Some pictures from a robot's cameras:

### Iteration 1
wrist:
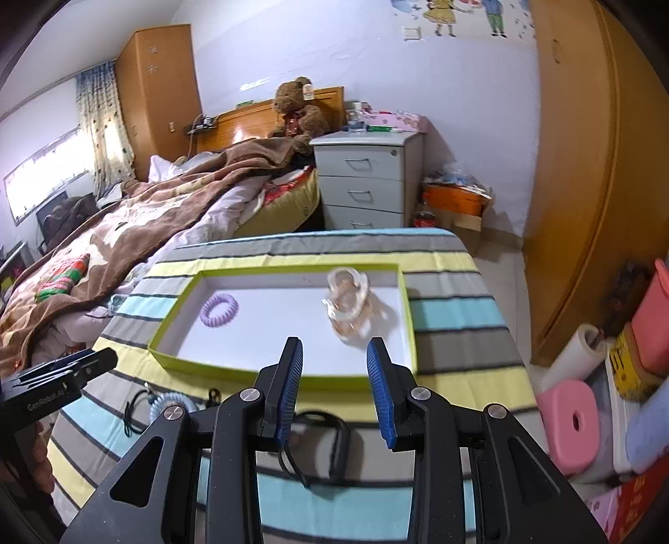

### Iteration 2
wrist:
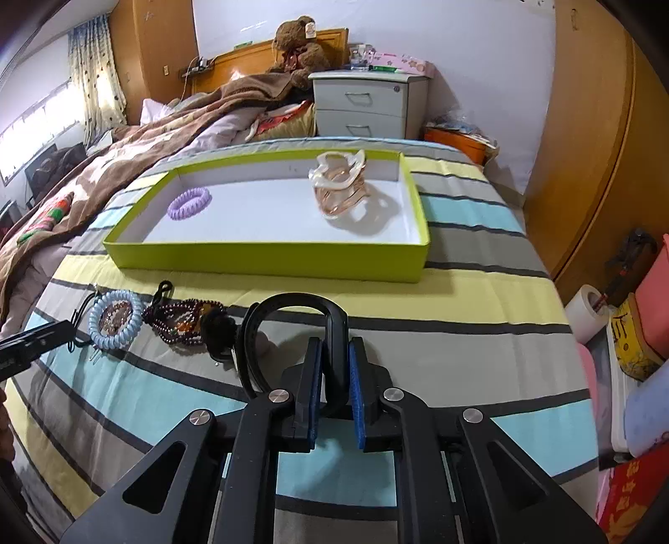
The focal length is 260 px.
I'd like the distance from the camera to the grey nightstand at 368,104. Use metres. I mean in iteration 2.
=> approximately 0.802 metres
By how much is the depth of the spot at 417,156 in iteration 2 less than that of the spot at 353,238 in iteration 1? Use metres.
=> 0.118 metres

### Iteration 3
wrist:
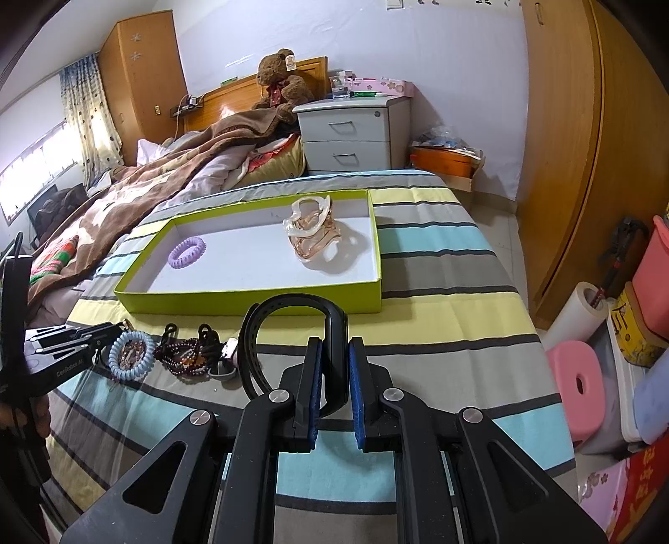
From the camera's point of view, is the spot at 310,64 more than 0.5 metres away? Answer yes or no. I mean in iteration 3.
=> yes
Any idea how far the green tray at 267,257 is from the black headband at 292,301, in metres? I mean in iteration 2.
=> approximately 0.040 metres
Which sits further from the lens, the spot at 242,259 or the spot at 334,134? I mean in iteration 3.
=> the spot at 334,134
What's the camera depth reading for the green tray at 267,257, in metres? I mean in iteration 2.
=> approximately 0.159 metres
